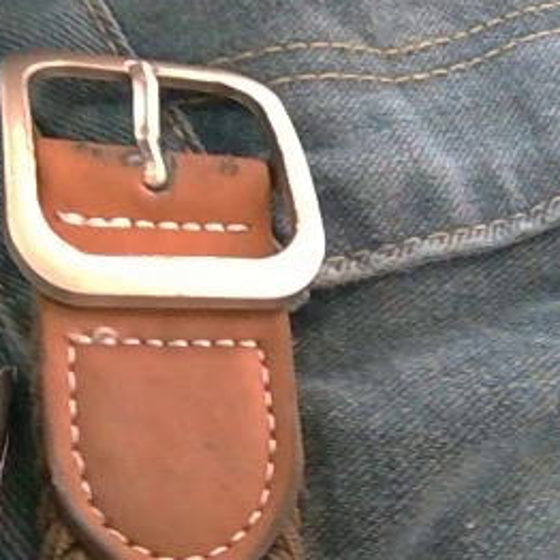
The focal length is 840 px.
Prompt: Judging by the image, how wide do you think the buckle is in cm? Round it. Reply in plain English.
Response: The real-world width of the buckle is close to 4 cm.

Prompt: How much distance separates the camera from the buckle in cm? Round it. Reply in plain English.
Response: In camera coordinates, the buckle has a depth of 10 cm.

